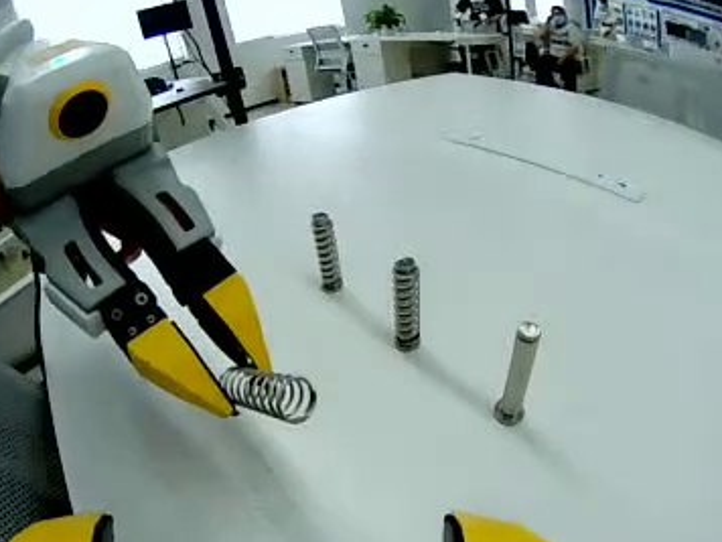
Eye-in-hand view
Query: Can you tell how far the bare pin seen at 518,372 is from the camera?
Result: It's 18.9 centimetres away.
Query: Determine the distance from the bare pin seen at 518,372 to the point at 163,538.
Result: Approximately 18.7 centimetres.
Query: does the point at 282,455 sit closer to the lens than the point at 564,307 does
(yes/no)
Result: yes
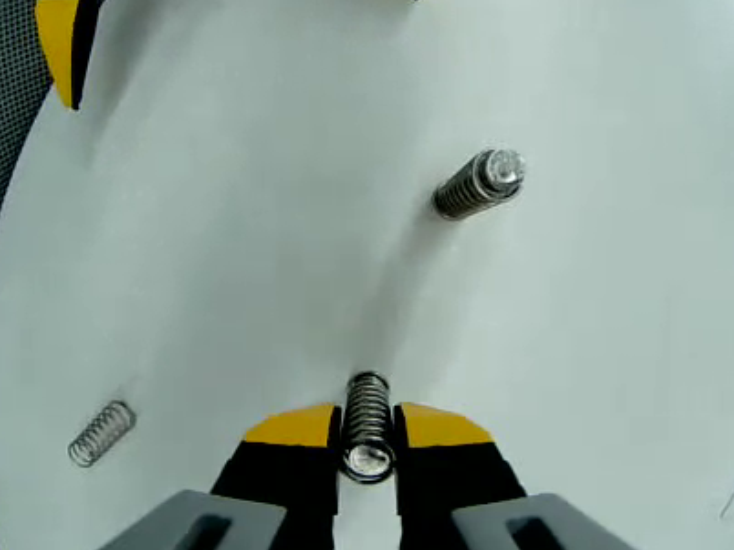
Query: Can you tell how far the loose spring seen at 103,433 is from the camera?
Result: It's 14.1 centimetres away.
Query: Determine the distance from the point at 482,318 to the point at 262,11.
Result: Approximately 17.2 centimetres.
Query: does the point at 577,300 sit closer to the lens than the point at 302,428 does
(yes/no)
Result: no
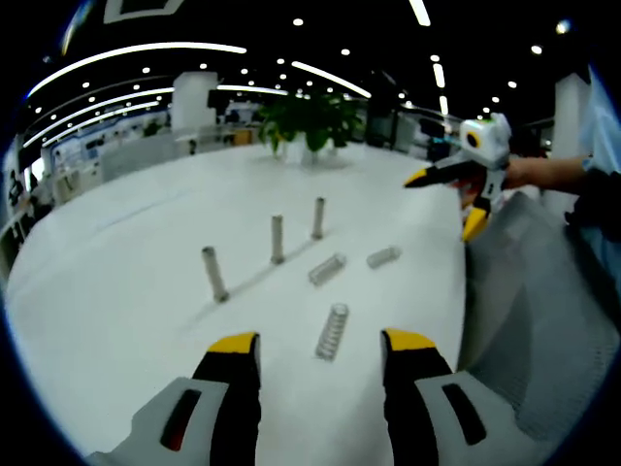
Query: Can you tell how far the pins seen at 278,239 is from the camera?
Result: It's 22.3 centimetres away.
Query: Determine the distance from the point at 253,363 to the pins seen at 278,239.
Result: Approximately 15.5 centimetres.
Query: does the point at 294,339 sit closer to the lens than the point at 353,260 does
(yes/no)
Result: yes
